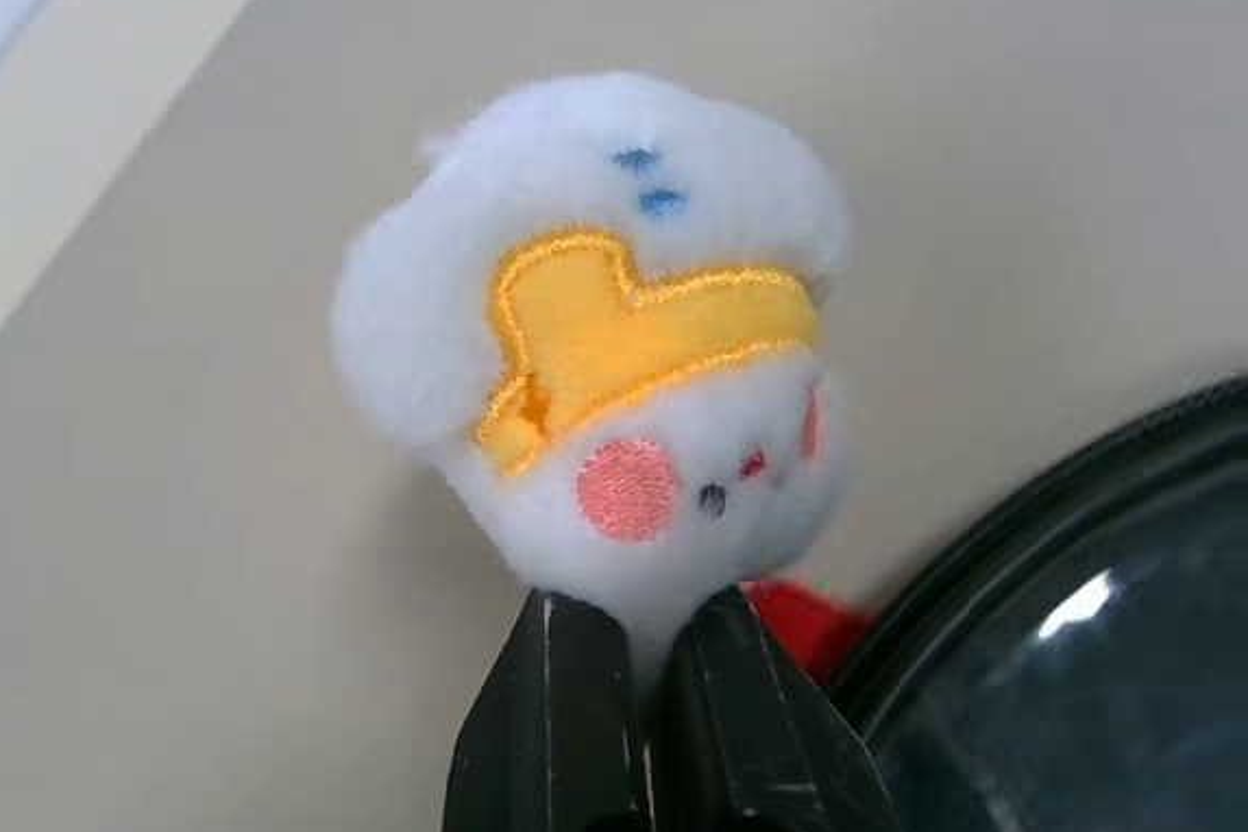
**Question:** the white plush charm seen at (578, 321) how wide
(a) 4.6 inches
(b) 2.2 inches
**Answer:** b

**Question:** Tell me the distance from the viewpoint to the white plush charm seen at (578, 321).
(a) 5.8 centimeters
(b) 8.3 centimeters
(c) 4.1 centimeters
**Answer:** b

